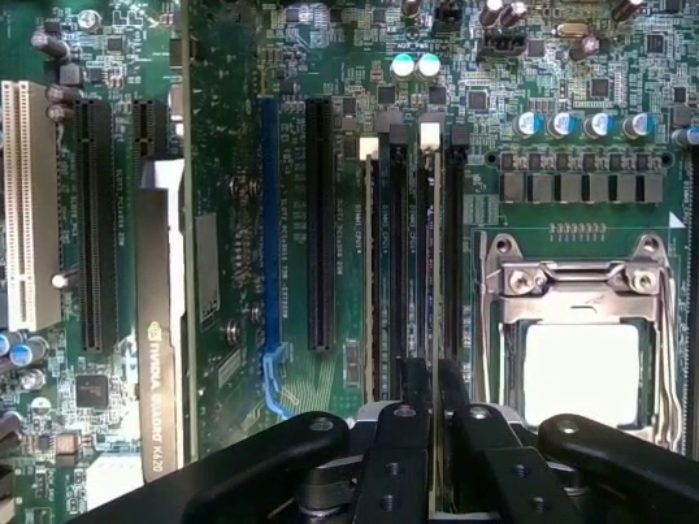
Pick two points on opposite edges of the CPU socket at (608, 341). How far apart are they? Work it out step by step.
Physical size ≈ 6.7 cm
Edge pixels: (499, 341), (674, 341)
Size in the image = 674 − 499 = 175 px
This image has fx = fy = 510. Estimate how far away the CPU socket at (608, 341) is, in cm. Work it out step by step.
Depth = focal length × physical size / size in the image = 510 × 6.7 / 175 = 19.5 cm
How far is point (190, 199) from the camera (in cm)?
11.8
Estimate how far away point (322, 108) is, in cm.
18.2
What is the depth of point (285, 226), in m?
0.189
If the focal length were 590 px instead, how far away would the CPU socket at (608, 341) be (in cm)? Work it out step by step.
Depth = focal length × physical size / size in the image = 590 × 6.7 / 175 = 22.6 cm
